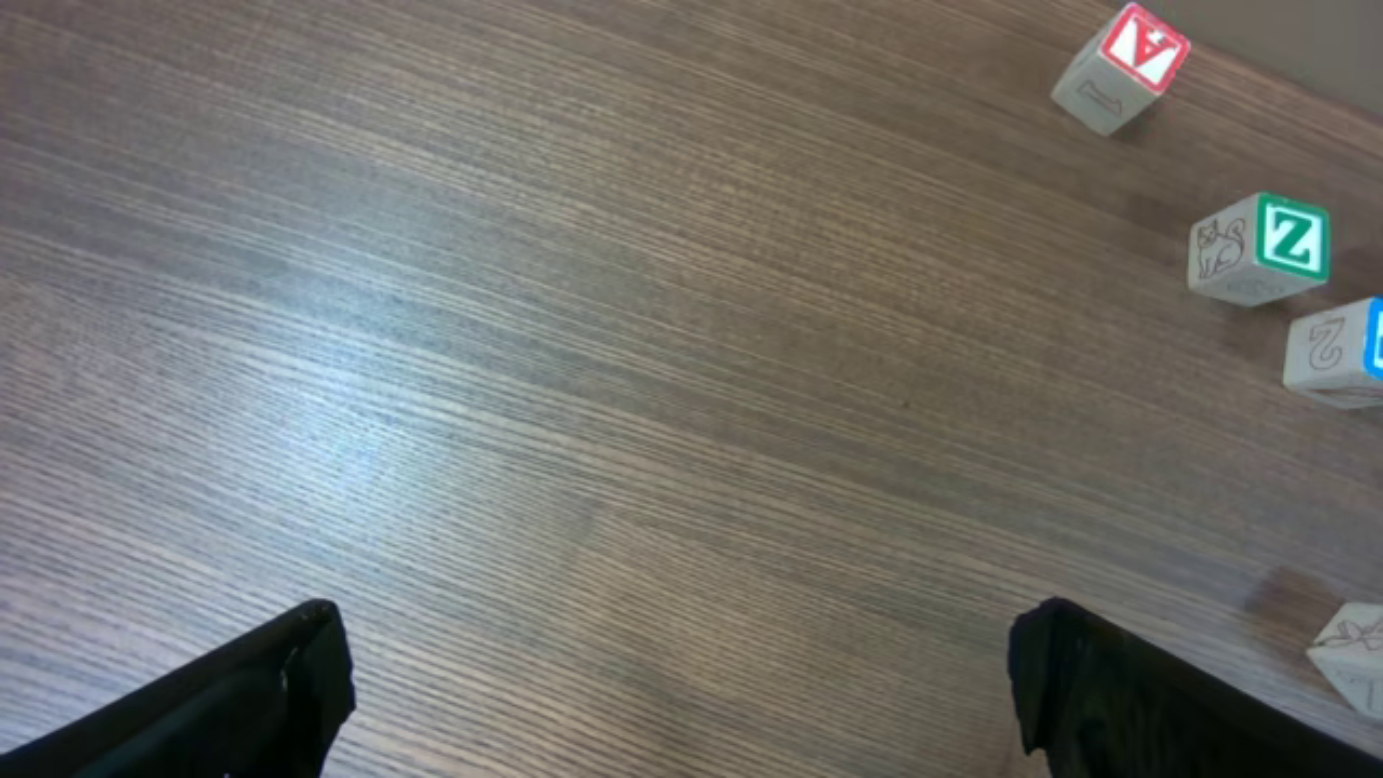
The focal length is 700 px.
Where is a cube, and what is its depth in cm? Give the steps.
Location: (1120, 72)
Edge pixels: (1087, 44), (1158, 98)
Span in pixels = √((1158 - 1087)² + (98 - 44)²) = 89 px
Physical span ≈ 3.3 cm
Depth = focal length × physical span / span in pixels = 700 × 3.3 / 89 = 26.0 cm
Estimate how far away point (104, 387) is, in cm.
22.5
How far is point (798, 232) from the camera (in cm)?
26.4
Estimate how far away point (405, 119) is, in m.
0.254
